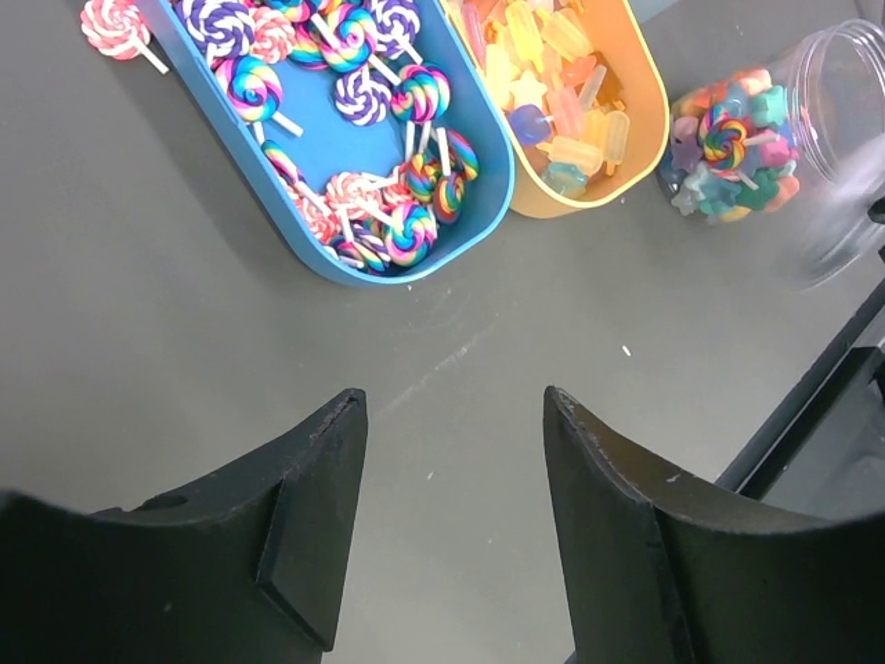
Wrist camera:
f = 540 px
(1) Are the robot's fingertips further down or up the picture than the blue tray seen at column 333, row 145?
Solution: down
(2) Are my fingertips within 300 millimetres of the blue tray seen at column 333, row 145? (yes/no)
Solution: yes
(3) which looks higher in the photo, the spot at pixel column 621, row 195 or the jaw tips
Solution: the spot at pixel column 621, row 195
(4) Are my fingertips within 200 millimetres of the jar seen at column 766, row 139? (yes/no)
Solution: no
